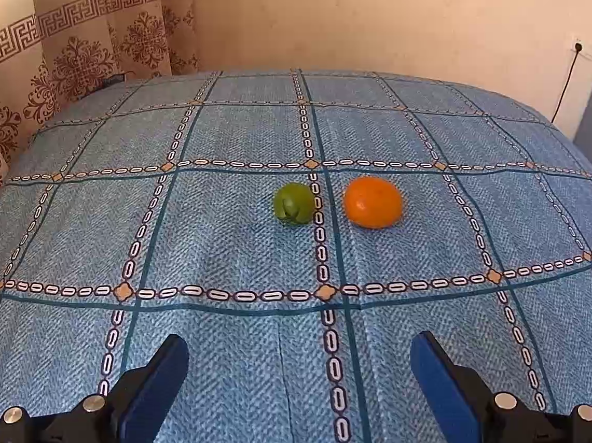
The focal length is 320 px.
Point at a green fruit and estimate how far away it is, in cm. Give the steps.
Position in the image: (295, 198)
Opposite edges: (273, 203), (314, 203)
Size in pixels = 314 − 273 = 41 px
Actual size ≈ 2.7 cm
Depth = focal length × actual size / size in pixels = 320 × 2.7 / 41 = 21.1 cm
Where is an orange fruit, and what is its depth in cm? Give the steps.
Position in the image: (373, 203)
Opposite edges: (343, 202), (402, 202)
Size in pixels = 402 − 343 = 59 px
Actual size ≈ 4.1 cm
Depth = focal length × actual size / size in pixels = 320 × 4.1 / 59 = 22.2 cm
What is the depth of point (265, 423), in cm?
13.9
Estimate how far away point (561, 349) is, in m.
0.16
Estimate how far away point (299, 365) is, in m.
0.16
